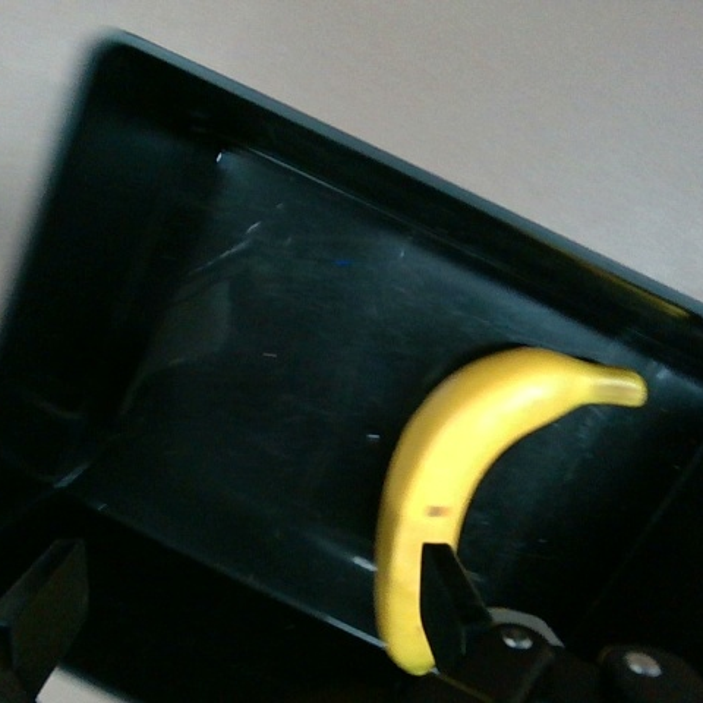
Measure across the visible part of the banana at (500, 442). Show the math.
Physical size ~ 15.0 cm
Edge pixels: (375, 600), (569, 357)
Size in the image = sqrt((569 - 375)**2 + (600 - 357)**2) = 311 px
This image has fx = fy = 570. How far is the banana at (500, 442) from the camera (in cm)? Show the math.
Depth = focal length * physical size / size in the image = 570 * 15.0 / 311 = 27.5 cm
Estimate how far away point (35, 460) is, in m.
0.29
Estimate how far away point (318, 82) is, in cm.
26.8
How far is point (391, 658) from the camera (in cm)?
32.1
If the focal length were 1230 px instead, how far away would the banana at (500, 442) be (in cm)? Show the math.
Depth = focal length * physical size / size in the image = 1230 * 15.0 / 311 = 59.3 cm
